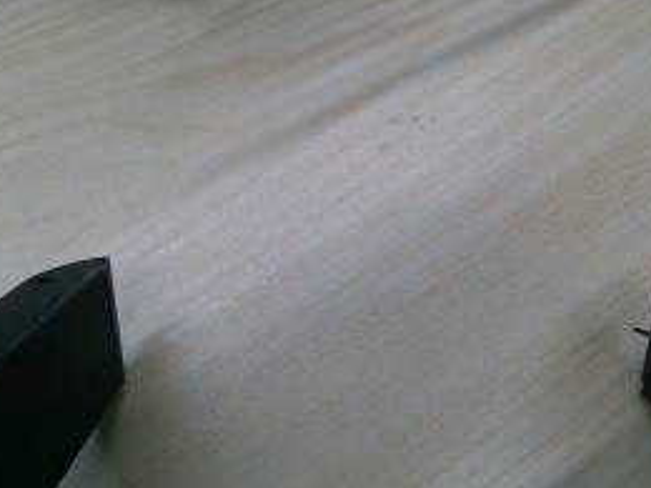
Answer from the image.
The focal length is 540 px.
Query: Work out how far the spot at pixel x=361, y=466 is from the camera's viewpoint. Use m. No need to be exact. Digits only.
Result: 0.09
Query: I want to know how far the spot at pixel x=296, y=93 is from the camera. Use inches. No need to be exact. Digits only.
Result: 5
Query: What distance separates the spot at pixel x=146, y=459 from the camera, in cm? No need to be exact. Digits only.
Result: 9
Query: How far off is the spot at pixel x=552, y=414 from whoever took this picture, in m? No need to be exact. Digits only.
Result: 0.09
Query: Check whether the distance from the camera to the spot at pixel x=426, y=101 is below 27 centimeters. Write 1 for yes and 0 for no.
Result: 1
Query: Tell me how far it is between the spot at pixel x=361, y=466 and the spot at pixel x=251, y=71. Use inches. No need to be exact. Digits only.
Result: 4
